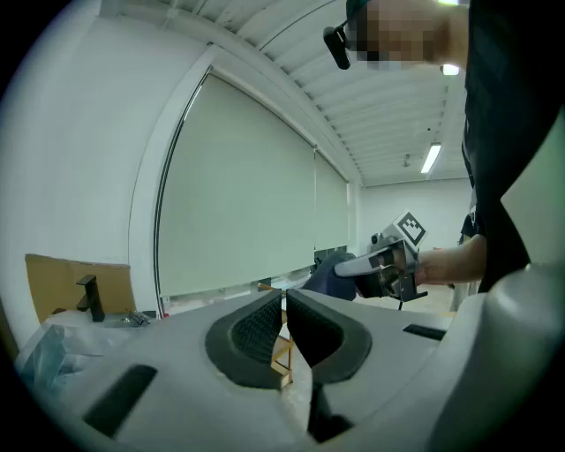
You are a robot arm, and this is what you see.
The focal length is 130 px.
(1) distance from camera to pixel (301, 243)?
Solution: 61.0 inches
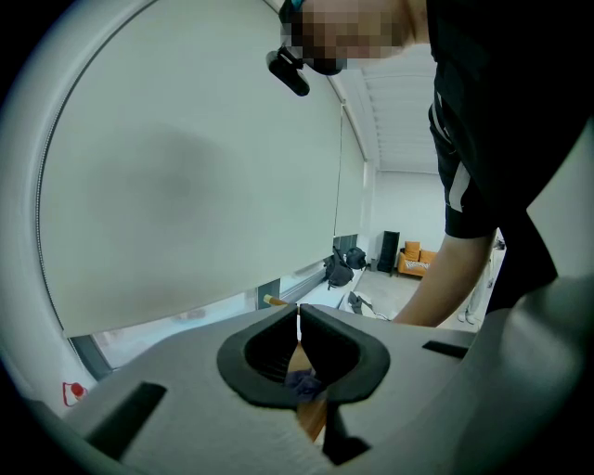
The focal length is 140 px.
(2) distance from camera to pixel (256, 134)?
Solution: 19.7 inches
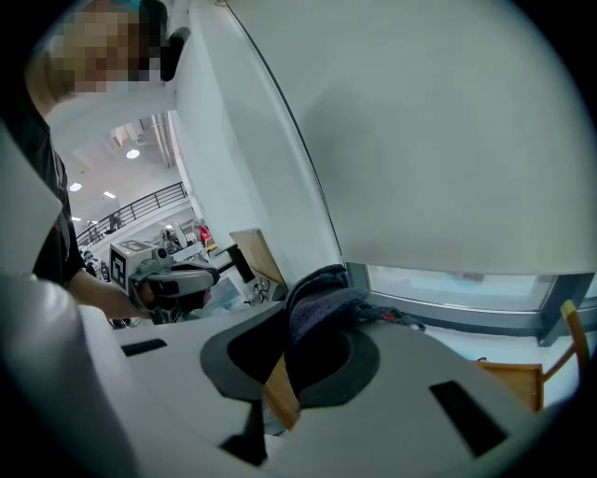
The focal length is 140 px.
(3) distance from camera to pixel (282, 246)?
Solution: 16.4 inches
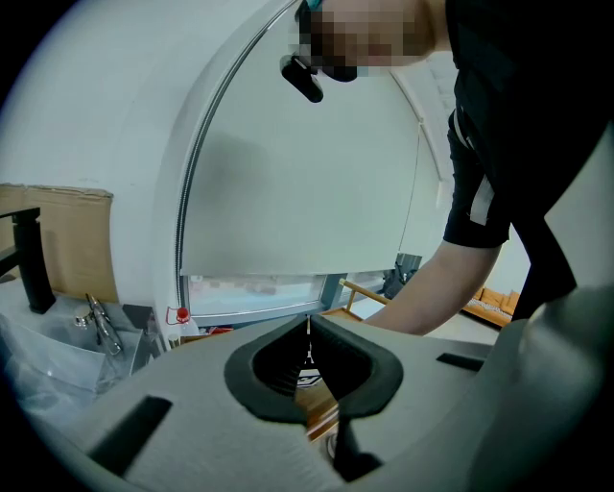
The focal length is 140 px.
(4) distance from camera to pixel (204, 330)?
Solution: 21.6 inches
